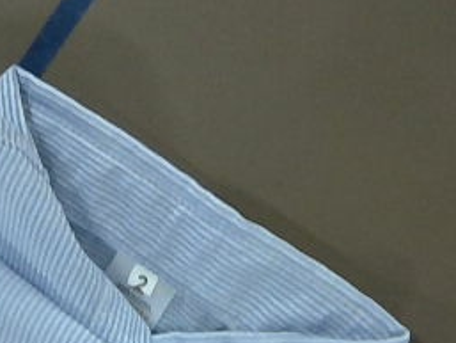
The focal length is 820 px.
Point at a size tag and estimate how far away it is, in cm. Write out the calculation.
Position in the image: (148, 294)
Endpoints: (114, 259), (164, 309)
Span in pixels = sqrt((164 - 114)**2 + (309 - 259)**2) = 71 px
Actual span ~ 2.5 cm
Distance from the camera = focal length * actual span / span in pixels = 820 * 2.5 / 71 = 28.9 cm
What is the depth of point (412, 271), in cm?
27.1
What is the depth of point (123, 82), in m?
0.292
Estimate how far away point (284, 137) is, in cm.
27.7
